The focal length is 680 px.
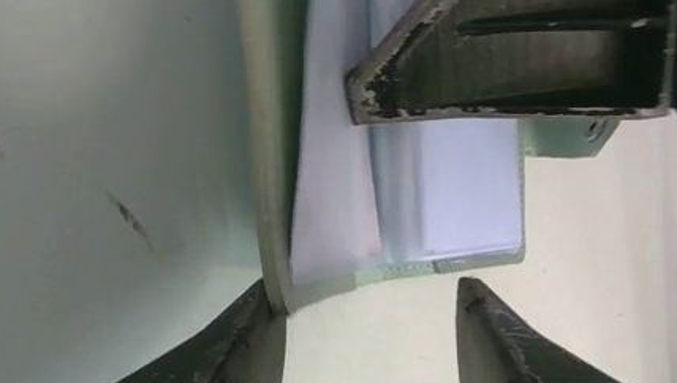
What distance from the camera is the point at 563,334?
288 millimetres

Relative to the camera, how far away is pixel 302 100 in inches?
6.96

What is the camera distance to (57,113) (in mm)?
136

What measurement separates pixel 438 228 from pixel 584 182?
14.4cm

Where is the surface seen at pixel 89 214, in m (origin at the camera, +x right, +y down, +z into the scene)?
(-0.050, 0.005, 0.139)

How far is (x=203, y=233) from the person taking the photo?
15.8 cm

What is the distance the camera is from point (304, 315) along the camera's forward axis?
179 millimetres

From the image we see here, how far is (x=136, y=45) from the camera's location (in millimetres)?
149

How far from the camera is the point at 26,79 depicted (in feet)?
0.433

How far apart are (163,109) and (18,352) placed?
0.058 m

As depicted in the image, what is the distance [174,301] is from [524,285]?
0.158 metres

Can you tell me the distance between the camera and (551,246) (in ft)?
0.932

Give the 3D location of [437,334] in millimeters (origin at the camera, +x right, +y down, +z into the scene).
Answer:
(33, 47, 221)

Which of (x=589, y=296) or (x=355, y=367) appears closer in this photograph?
(x=355, y=367)

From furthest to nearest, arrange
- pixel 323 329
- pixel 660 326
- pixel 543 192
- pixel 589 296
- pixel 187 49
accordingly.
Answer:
pixel 660 326 → pixel 589 296 → pixel 543 192 → pixel 323 329 → pixel 187 49

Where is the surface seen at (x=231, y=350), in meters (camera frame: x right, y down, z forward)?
(-0.016, 0.024, 0.101)

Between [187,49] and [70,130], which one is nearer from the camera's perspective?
[70,130]

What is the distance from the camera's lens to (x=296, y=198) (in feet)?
0.565

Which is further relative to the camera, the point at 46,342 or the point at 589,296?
the point at 589,296

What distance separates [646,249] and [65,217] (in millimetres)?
322

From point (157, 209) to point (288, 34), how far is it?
0.058 m

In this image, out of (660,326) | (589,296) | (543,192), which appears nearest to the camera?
(543,192)

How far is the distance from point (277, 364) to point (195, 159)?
2.04 inches
